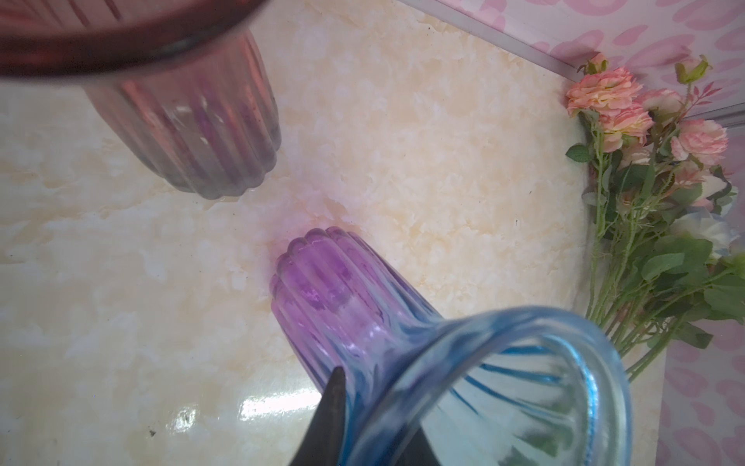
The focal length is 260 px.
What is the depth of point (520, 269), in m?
0.374
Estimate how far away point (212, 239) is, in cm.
23.4
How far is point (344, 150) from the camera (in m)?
0.274
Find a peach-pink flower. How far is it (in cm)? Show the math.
Pixel: (603, 93)
Edge pixels: (599, 73), (608, 114)
Size in pixels = sqrt((608 - 599)^2 + (114 - 73)^2) = 42 px
Real size ≈ 5.2 cm
Depth = focal length * real size / size in pixels = 260 * 5.2 / 42 = 32.2 cm
